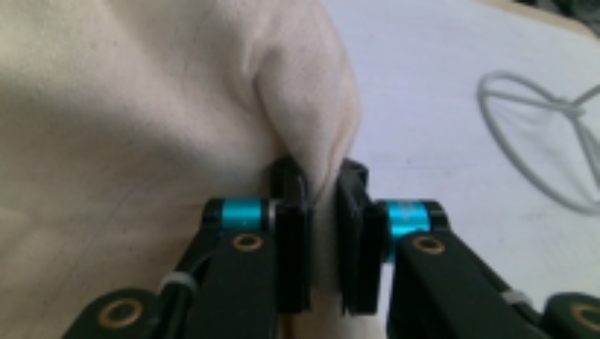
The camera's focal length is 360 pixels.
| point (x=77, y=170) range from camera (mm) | 107 |
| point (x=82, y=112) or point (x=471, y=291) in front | point (x=471, y=291) |
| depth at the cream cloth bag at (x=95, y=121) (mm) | 98 |
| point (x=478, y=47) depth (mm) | 344 |
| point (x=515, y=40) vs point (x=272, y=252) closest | point (x=272, y=252) |
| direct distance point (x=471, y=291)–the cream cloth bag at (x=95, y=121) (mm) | 100 |
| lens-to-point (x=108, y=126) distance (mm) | 101 |
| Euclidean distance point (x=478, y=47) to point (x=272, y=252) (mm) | 351 |
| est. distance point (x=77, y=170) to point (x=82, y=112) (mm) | 22 |
